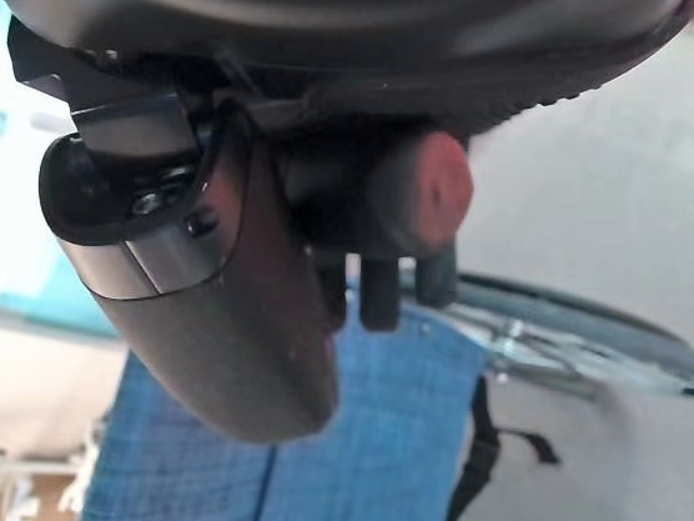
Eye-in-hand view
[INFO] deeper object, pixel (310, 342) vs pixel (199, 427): pixel (199, 427)
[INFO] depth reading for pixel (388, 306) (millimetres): 141
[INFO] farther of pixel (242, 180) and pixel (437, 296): pixel (437, 296)
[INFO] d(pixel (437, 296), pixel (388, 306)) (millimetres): 25
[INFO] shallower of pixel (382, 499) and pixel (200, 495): pixel (200, 495)
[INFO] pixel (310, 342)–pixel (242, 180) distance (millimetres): 37
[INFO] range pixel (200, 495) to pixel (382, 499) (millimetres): 172
